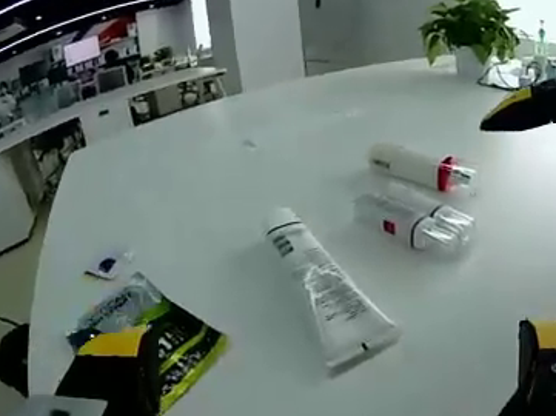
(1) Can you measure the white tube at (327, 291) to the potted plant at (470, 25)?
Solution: 1103 mm
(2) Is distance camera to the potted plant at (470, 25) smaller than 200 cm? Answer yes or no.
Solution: Yes
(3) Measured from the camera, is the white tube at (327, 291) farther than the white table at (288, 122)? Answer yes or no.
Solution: No
